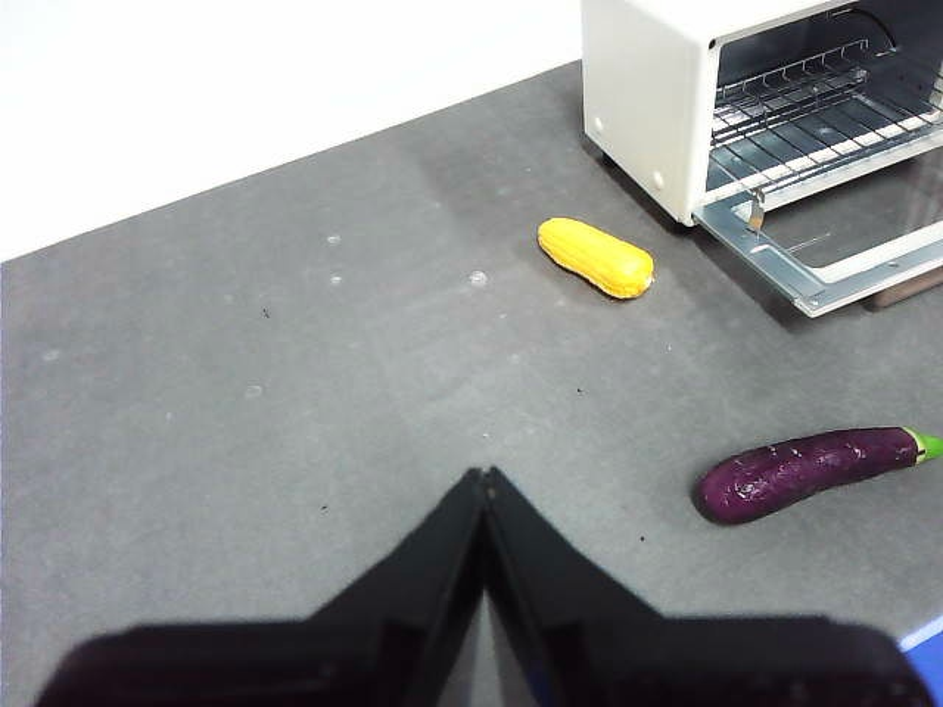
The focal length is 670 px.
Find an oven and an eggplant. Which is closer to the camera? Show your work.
Oven: pixel (663, 87), depth ≈ 55.7 cm
Eggplant: pixel (812, 472), depth ≈ 42.3 cm
Compare the depths: 42.3 < 55.7
Closer: eggplant
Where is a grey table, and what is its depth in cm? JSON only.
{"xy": [295, 382], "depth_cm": 58.9}
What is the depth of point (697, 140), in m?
0.55
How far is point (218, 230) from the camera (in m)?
0.77
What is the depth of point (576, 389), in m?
0.54
